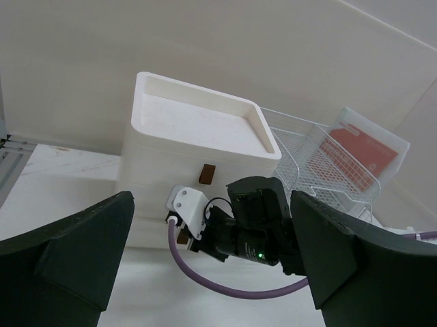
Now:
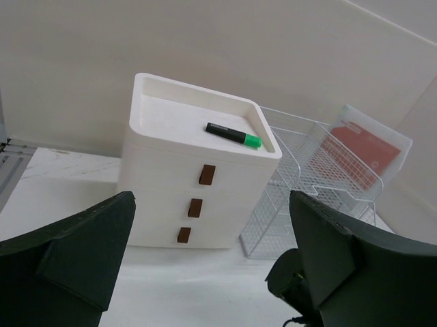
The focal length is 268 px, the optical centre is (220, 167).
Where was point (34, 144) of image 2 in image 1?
[34, 141]
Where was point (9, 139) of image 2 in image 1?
[9, 136]
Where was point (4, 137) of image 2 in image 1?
[4, 133]
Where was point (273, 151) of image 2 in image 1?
[272, 152]
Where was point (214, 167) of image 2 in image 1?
[214, 166]
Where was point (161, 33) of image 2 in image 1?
[163, 32]
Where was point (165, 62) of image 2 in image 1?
[167, 61]
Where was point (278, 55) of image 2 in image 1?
[279, 56]
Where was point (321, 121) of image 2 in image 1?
[320, 123]
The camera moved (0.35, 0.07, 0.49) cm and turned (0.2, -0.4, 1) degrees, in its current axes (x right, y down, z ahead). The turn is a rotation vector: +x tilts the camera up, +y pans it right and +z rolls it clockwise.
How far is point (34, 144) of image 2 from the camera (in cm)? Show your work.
Same point in image 1: (34, 141)
Lens distortion: small
Corrected for the turn = (34, 141) rotated by (-0.2, 0.4, -1) degrees = (36, 145)
Shift in x = 36 - 34 = 2 px, too small to triangulate
Estimated depth: about 68.8 cm
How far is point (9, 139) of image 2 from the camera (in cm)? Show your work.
Same point in image 1: (9, 136)
Lens distortion: small
Corrected for the turn = (9, 136) rotated by (-0.2, 0.4, -1) degrees = (12, 141)
Shift in x = 12 - 9 = 3 px, too small to triangulate
Estimated depth: about 67.4 cm
